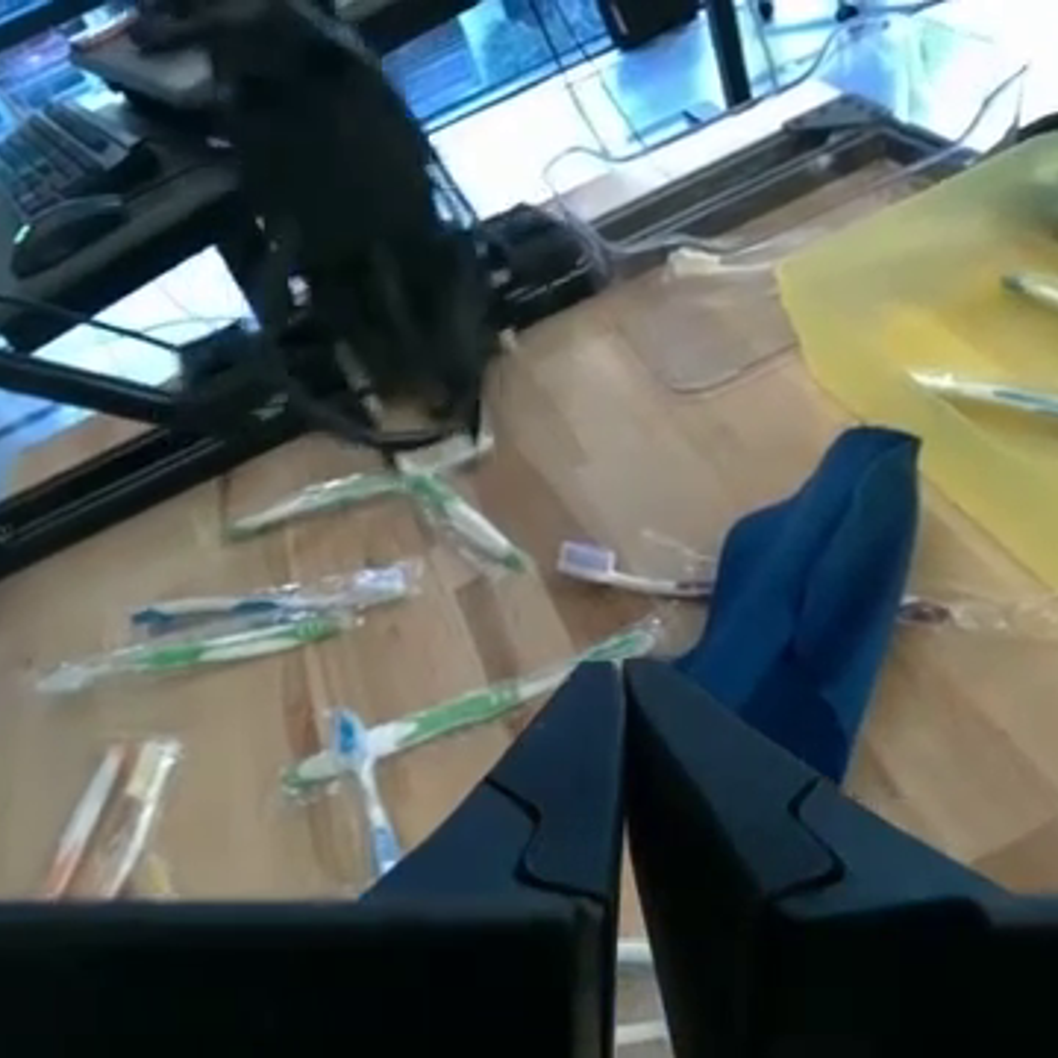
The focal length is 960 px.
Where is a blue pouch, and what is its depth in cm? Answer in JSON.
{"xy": [818, 603], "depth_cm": 38.6}
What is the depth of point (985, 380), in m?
0.490
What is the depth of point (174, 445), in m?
0.693
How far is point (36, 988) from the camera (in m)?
0.035
